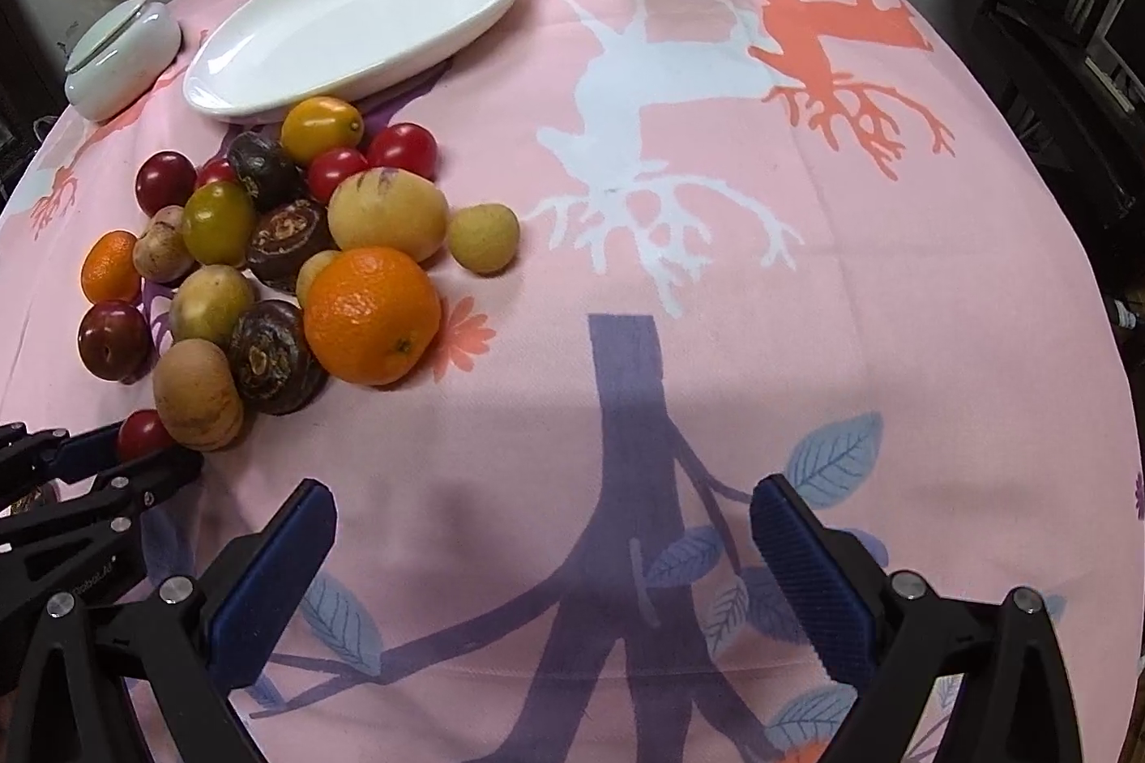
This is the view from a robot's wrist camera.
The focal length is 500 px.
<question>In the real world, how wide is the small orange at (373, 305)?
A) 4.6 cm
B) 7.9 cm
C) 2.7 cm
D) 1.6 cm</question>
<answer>A) 4.6 cm</answer>
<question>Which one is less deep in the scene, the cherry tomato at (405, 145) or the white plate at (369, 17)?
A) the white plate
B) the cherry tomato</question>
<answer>B) the cherry tomato</answer>
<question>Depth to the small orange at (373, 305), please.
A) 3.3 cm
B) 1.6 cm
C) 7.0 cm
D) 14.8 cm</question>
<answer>D) 14.8 cm</answer>
